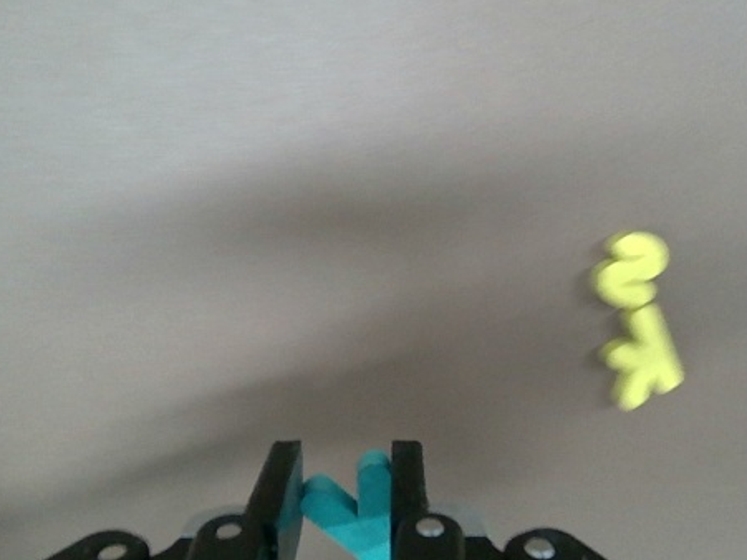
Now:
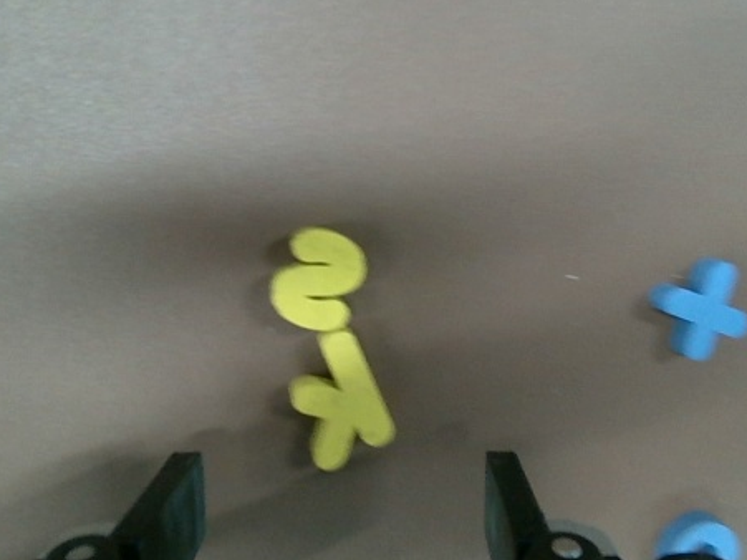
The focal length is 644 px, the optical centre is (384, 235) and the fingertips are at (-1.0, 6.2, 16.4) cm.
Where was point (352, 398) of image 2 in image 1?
[653, 356]
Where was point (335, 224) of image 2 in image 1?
[640, 228]
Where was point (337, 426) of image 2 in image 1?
[641, 377]
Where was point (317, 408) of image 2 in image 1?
[624, 364]
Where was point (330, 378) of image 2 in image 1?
[636, 341]
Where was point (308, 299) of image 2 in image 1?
[624, 285]
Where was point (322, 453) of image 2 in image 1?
[629, 396]
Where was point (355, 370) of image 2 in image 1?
[656, 335]
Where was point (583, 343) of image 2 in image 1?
out of view
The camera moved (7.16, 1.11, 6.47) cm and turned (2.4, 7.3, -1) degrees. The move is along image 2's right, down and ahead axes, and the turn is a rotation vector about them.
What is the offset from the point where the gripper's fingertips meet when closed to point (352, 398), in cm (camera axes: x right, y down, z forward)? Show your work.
Same point in image 1: (653, 356)
Lens distortion: small
With the camera's turn undone = (653, 356) rotated by (-2.4, -7.3, 1) degrees = (561, 382)
Parallax in x = 561 − 352 = 209 px
Pixels from centre = 561 − 384 = 177 px
Depth = (focal length × move right − pixels from centre × move ahead) ÷ parallax = (644 × 7.16 − 177 × 6.47) ÷ 209 = (4611.04 − 1145.19) ÷ 209 = 3465.85 ÷ 209 = 16.6 cm
Right of the camera = (x − centre x) × depth ÷ focal length = (352 − 384) × 16.6 ÷ 644 = -0.8 cm
Down from the camera = (y − centre y) × depth ÷ focal length = (398 − 235) × 16.6 ÷ 644 = 4.2 cm
Offset = (right, down, depth) − fingertips = (-0.8, 4.2, 16.6) − (-1.0, 6.2, 16.4) = (0.2, -2.0, 0.2) cm
Between the fingers? no
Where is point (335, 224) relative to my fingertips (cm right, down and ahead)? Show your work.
Same point in image 1: (640, 228)
Lens distortion: small
With the camera's turn undone = (640, 228) rotated by (-2.4, -7.3, 1) degrees = (549, 258)
Parallax in x = 549 − 335 = 214 px
Pixels from centre = 549 − 384 = 165 px
Depth = (focal length × move right − pixels from centre × move ahead) ÷ parallax = (644 × 7.16 − 165 × 6.47) ÷ 214 = (4611.04 − 1067.55) ÷ 214 = 3543.49 ÷ 214 = 16.6 cm
Right of the camera = (x − centre x) × depth ÷ focal length = (335 − 384) × 16.6 ÷ 644 = -1.3 cm
Down from the camera = (y − centre y) × depth ÷ focal length = (224 − 235) × 16.6 ÷ 644 = -0.3 cm
Offset = (right, down, depth) − fingertips = (-1.3, -0.3, 16.6) − (-1.0, 6.2, 16.4) = (-0.3, -6.5, 0.2) cm
Between the fingers? no
